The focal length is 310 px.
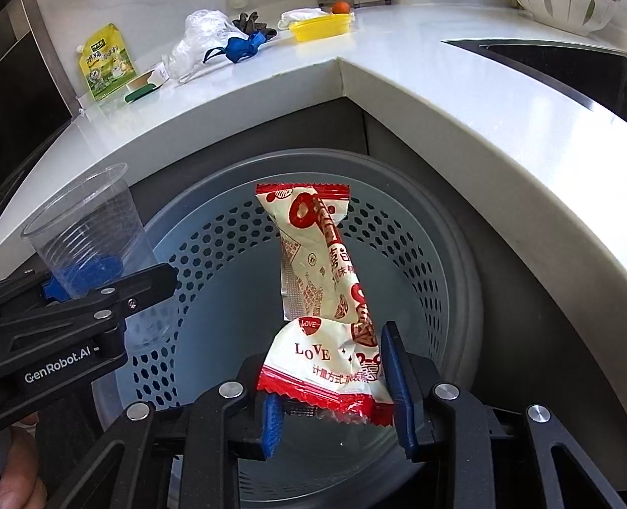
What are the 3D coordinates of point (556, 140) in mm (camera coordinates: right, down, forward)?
(102, -50, 95)

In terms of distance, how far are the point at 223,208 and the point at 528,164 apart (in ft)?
0.805

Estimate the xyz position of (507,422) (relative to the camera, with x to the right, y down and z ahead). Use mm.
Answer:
(53, 46, 64)

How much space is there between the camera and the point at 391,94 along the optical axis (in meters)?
0.159

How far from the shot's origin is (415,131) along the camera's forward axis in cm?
15.5

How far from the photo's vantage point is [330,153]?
0.229 m

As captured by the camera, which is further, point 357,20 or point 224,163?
point 357,20

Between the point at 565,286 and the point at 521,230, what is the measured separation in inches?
1.13

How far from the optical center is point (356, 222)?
0.879 feet

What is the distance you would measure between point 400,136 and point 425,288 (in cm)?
10.7

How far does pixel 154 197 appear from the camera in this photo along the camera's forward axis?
252mm

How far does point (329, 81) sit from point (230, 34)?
17.4cm

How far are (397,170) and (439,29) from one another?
0.204m

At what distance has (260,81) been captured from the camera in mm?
208

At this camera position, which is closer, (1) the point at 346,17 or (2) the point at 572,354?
(2) the point at 572,354

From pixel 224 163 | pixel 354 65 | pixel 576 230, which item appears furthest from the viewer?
pixel 224 163

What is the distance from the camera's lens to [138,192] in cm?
24.0

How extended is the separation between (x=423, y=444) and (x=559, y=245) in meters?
0.078

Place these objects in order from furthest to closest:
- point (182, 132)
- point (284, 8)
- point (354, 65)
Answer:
point (284, 8) > point (182, 132) > point (354, 65)

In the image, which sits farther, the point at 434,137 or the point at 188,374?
the point at 188,374

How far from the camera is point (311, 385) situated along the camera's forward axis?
0.083 m

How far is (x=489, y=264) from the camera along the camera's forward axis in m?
0.145

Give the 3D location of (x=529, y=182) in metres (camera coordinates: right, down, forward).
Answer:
(0.074, -0.026, 0.086)
